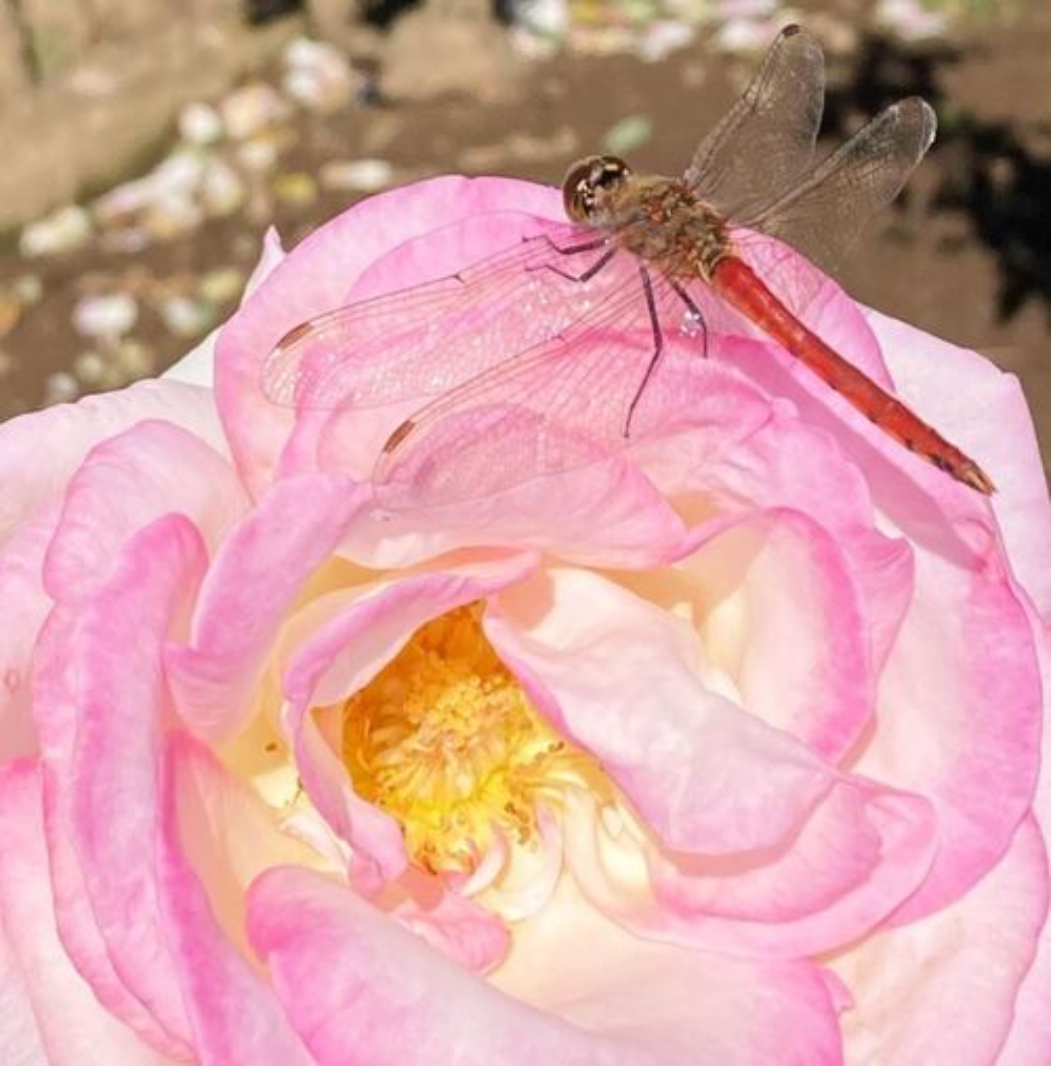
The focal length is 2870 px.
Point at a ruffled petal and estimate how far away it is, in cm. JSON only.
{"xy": [114, 776], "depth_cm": 18.7}
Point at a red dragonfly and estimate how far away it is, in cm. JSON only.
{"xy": [623, 297], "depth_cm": 23.9}
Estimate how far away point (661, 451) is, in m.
0.207
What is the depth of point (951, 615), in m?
0.204
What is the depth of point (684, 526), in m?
0.208
